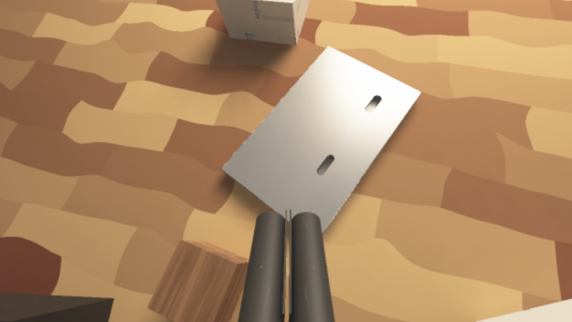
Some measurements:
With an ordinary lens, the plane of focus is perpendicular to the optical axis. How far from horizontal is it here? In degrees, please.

About 22°.

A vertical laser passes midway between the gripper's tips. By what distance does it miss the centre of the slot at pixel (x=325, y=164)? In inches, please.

About 1.8 inches.

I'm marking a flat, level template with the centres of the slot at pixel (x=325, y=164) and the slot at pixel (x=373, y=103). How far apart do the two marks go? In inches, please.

About 2.3 inches.

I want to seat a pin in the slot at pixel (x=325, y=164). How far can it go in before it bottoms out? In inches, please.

About 0.3 inches.

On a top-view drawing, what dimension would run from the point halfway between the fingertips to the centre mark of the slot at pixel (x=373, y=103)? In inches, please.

About 4.1 inches.

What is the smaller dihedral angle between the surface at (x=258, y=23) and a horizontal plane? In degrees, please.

About 90°.

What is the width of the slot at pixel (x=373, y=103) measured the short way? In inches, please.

About 0.3 inches.

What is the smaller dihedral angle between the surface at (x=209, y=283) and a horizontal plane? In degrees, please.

About 0°.

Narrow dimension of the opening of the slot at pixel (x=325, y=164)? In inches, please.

About 0.2 inches.

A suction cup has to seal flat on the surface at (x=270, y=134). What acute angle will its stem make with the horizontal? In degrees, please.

About 90°.

